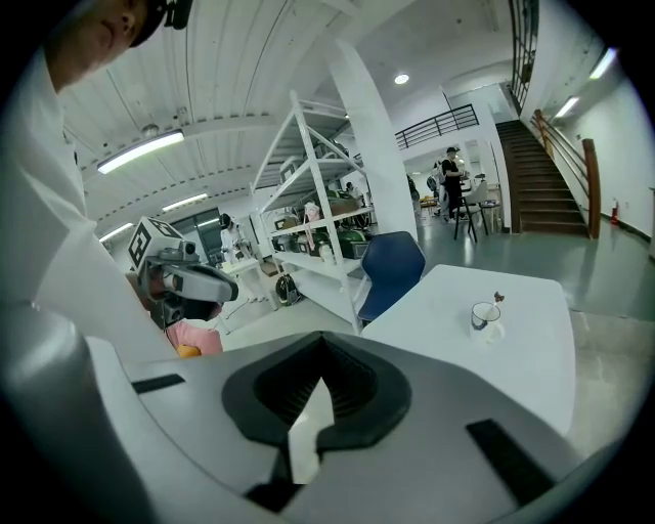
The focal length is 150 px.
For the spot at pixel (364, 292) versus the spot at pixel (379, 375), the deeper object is the spot at pixel (364, 292).
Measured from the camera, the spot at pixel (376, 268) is 1.1 metres away.
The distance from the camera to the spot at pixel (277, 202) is 2.0 metres.
